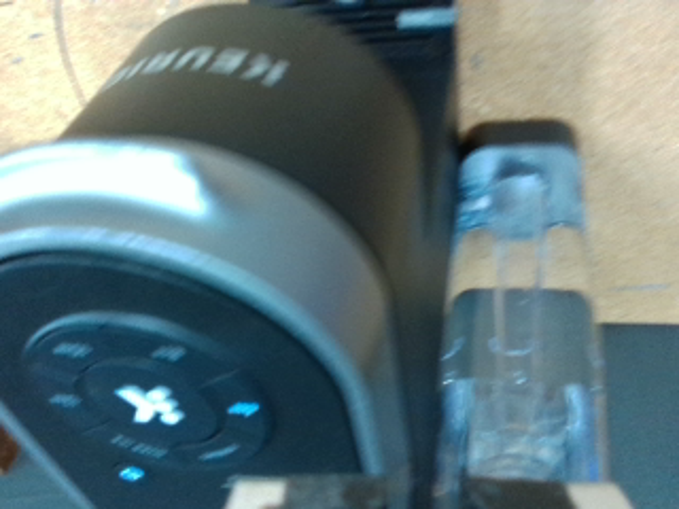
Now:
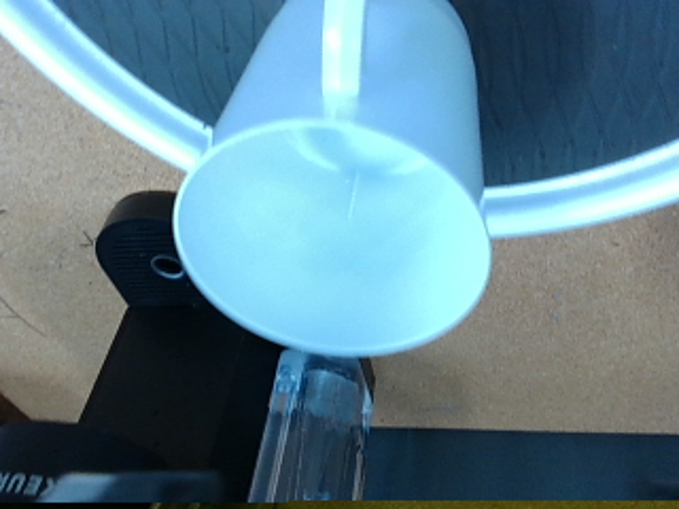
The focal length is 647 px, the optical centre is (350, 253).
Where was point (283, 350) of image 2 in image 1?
[467, 156]
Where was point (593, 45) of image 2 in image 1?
out of view
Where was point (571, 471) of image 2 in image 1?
out of view
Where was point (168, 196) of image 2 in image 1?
out of view
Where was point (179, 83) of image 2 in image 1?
out of view
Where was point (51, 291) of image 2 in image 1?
hidden
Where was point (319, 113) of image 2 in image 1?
out of view
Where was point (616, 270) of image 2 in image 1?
out of view
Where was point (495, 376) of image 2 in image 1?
out of view
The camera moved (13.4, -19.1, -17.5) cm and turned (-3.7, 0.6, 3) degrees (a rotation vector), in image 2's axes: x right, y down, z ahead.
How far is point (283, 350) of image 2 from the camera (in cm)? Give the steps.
Same point in image 1: (467, 156)
Lens distortion: small
Corrected for the turn = (467, 156) rotated by (3.7, -0.6, -3) degrees = (455, 107)
Disparity in y = 107 − 350 = -243 px
Pixels from centre = 107 − 253 = -146 px
Depth = (focal length × move down − pixels from centre × move ahead) ÷ disparity = (647 × (-19.1) − (-146) × (-17.5)) ÷ (-243) = (-12357.7 − 2555) ÷ (-243) = -14912.7 ÷ (-243) = 61.4 cm
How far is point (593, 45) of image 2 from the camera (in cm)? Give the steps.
Same point in image 1: out of view, so can't triangulate
Estimated depth ≈ 19.1 cm
